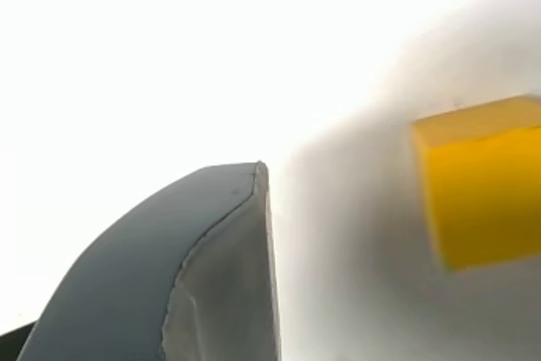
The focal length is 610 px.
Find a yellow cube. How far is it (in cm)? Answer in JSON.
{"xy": [496, 178], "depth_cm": 17.9}
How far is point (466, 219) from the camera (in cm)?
18.5
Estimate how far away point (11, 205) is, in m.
0.242
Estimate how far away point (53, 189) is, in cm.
23.7
